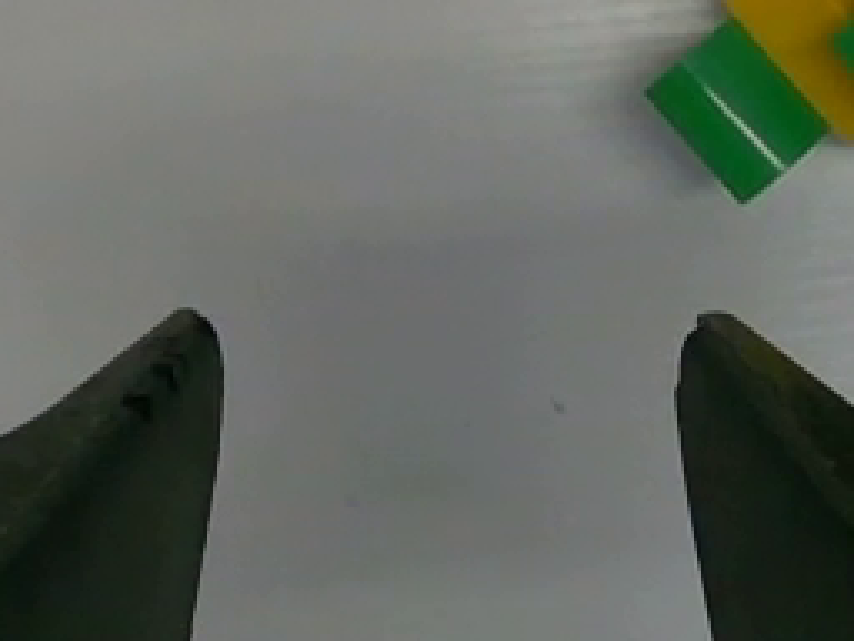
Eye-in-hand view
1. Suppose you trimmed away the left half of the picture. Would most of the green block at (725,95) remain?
Yes
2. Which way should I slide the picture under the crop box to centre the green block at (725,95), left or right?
Left
